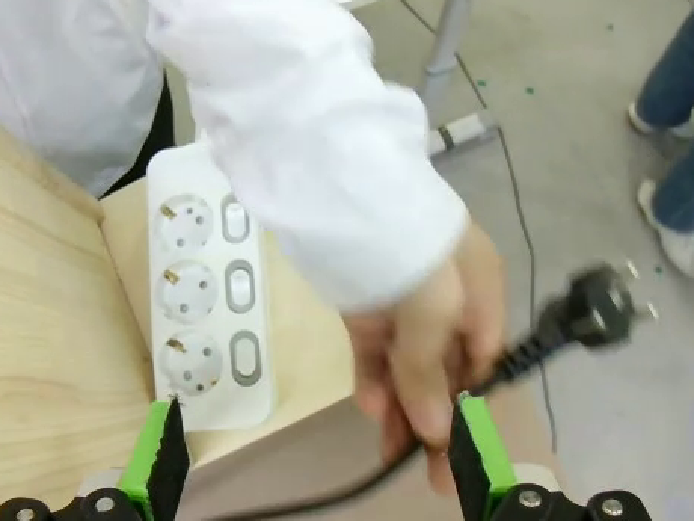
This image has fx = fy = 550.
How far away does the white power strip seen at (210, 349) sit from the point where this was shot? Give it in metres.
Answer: Roughly 0.312 metres.
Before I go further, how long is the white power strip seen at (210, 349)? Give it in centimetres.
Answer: I'd say 17.2 centimetres.
